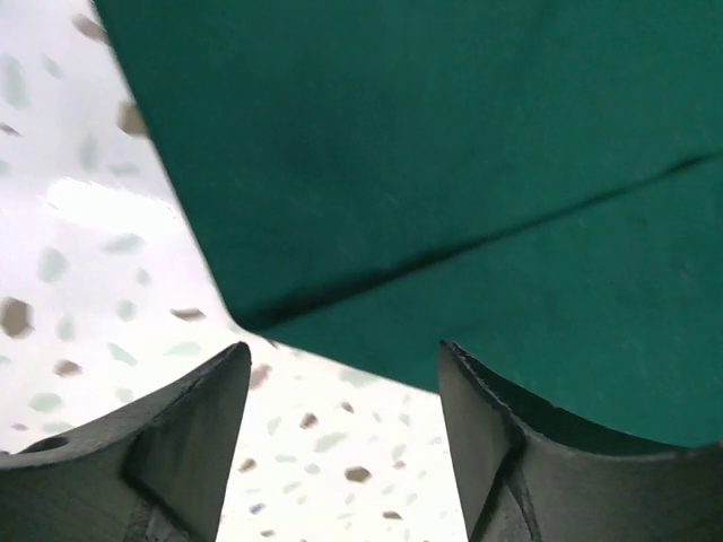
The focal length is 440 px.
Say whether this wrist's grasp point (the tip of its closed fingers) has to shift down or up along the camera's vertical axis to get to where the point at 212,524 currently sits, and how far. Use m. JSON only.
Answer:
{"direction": "down", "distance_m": 0.038}

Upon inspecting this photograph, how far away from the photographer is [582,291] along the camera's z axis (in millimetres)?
283

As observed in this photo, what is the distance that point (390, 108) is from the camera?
205 millimetres

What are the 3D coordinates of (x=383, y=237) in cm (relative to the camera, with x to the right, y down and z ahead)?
(0.8, -1.9, 23.2)

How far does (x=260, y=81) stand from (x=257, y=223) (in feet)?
0.21

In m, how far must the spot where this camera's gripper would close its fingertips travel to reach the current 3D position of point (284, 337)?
0.10

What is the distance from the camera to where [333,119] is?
200 mm

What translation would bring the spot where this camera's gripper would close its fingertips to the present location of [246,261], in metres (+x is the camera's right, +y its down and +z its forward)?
(-0.052, -0.031, 0.070)

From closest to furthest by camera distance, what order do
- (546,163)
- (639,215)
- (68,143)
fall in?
(68,143) → (546,163) → (639,215)

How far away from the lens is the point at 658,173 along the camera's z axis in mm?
258

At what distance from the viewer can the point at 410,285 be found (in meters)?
0.25

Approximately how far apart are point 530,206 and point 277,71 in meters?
0.15

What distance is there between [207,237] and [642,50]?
0.781 ft

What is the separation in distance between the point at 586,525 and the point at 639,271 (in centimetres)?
27.8

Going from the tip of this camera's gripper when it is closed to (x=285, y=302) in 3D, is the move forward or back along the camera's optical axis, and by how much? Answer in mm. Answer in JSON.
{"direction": "forward", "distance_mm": 85}

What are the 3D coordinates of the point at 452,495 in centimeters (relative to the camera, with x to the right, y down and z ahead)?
(6.5, 17.2, 34.1)

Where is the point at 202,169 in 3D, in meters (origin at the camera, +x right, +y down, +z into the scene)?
(-0.074, -0.047, 0.196)

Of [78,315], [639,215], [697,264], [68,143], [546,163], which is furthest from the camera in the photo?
[697,264]

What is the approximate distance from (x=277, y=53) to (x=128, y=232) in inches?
4.07

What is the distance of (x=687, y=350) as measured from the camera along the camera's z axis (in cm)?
33.7

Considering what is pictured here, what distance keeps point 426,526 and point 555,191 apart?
0.28 metres

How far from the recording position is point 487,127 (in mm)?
220

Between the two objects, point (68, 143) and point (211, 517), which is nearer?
point (211, 517)

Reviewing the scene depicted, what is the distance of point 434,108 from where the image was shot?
21.0 centimetres

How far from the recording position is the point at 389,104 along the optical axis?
8.02 inches

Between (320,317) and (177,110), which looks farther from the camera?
(320,317)
